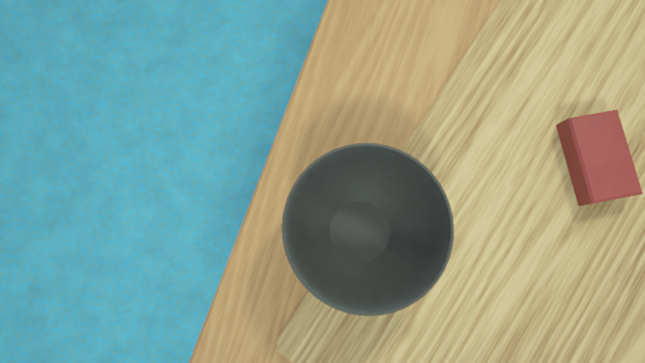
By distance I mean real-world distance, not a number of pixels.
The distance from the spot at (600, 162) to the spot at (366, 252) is 16cm.
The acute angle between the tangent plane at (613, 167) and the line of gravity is 90°.
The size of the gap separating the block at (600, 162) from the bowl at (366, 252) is 10cm.
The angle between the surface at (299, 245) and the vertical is 28°.
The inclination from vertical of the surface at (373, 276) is 46°.
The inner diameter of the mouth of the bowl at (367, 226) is 9cm.
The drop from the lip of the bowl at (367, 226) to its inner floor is 5cm.
